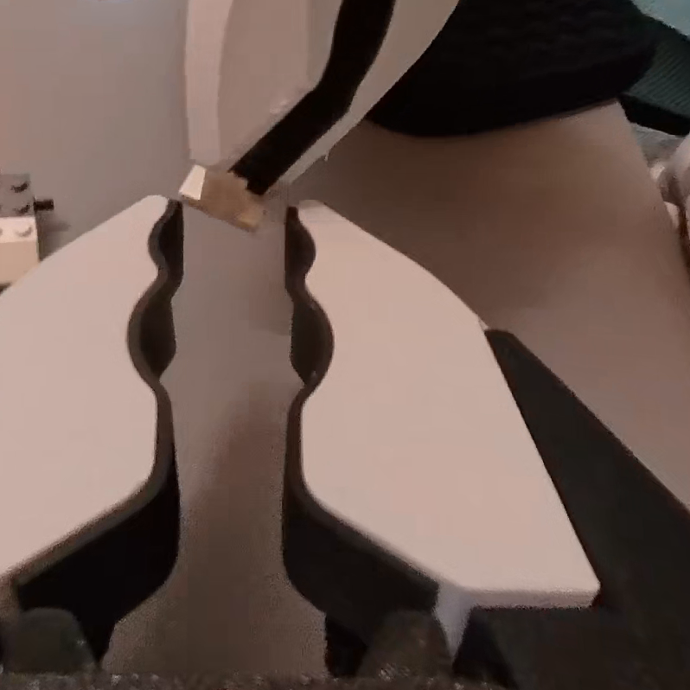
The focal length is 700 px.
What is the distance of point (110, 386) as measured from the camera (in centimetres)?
8.1

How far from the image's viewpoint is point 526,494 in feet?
0.257

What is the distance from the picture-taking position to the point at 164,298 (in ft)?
0.319

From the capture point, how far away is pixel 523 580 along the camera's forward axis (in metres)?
0.071

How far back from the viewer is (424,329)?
0.319ft

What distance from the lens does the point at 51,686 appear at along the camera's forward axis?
52 mm

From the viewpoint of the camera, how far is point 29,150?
206mm

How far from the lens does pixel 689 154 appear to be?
30.4 cm

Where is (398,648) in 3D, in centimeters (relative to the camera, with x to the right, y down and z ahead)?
(0.4, 2.4, 6.3)

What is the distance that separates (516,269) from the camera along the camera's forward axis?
0.258m
